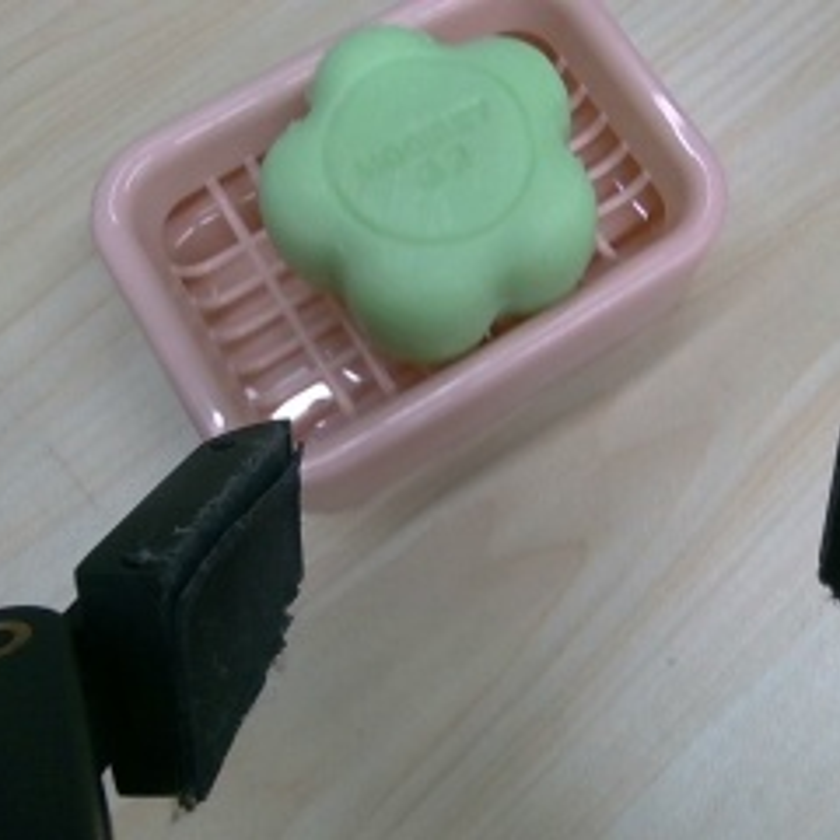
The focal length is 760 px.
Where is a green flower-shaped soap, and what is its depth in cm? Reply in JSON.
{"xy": [432, 183], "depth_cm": 13.7}
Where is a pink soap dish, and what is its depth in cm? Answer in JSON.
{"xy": [666, 218], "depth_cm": 17.0}
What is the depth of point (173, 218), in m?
0.166
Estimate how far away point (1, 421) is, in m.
0.176
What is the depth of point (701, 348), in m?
0.187
